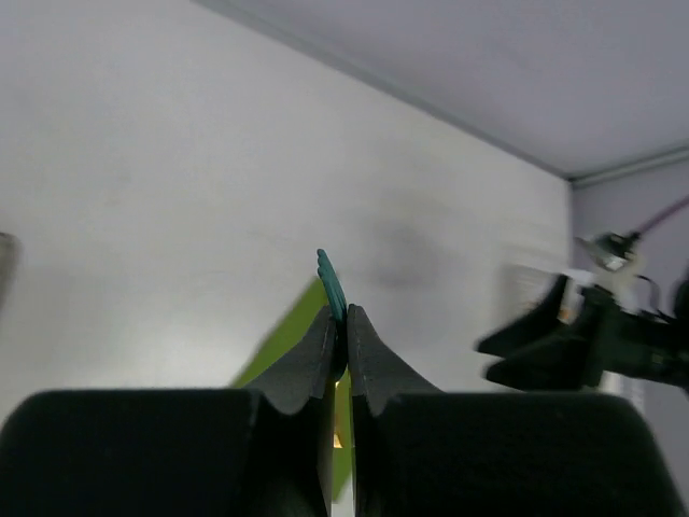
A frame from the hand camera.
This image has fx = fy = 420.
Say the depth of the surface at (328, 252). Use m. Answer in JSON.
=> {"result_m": 0.55}
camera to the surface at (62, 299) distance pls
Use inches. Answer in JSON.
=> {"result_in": 15}
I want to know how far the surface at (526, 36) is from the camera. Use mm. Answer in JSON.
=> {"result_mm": 549}
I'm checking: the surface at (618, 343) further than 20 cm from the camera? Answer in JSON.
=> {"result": true}
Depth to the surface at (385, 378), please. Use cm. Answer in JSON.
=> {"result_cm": 8}
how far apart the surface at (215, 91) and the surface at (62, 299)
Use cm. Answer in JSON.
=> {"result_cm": 28}
